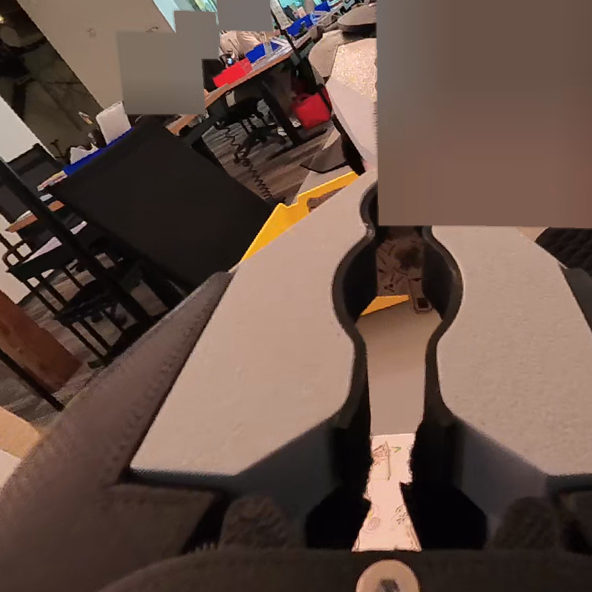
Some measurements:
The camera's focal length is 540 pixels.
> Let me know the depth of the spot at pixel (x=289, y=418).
approximately 3.0 inches
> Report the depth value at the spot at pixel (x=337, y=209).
approximately 4.4 inches
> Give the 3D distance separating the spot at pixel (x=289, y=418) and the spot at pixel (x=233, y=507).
approximately 0.5 inches
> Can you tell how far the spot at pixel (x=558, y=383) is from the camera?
approximately 2.8 inches
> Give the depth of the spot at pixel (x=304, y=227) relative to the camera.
approximately 4.3 inches
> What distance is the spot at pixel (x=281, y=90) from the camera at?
approximately 185.4 inches
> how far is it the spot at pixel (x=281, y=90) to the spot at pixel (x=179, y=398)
approximately 196.5 inches
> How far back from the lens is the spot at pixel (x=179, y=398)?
approximately 3.2 inches
